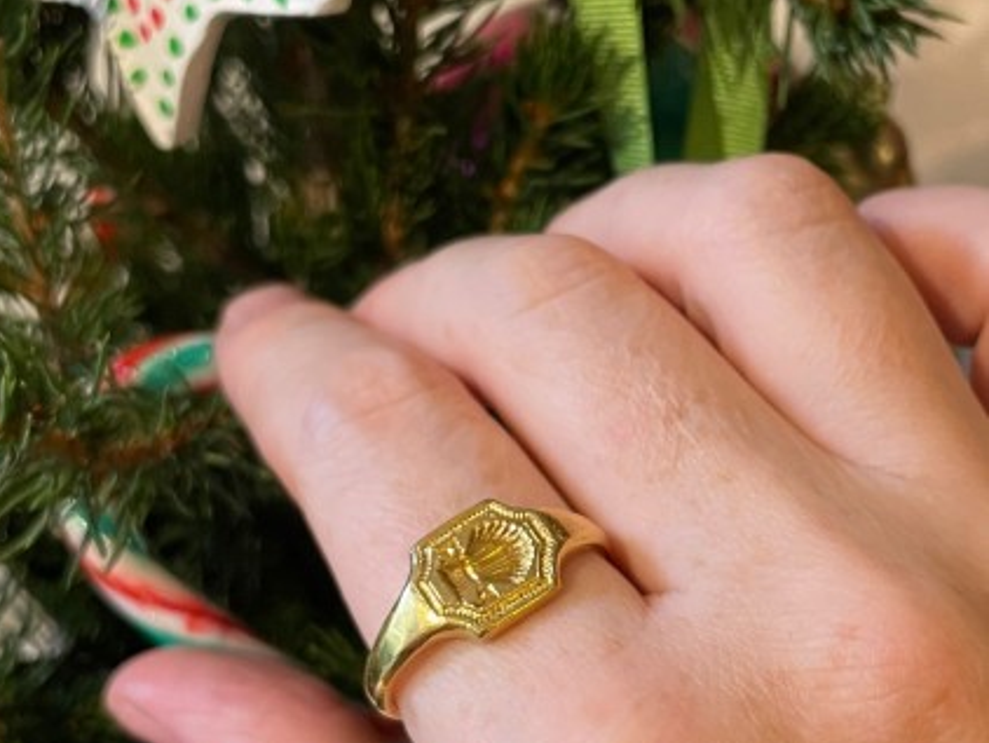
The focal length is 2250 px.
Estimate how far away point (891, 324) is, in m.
0.185
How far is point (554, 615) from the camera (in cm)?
17.1
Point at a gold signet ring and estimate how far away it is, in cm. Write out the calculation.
Location: (474, 584)
Endpoints: (364, 678), (568, 512)
Size in the image = sqrt((568 - 364)^2 + (678 - 512)^2) = 263 px
True size: about 2.0 cm
Depth = focal length * true size / size in the image = 2250 * 2.0 / 263 = 17.1 cm
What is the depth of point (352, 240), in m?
0.215
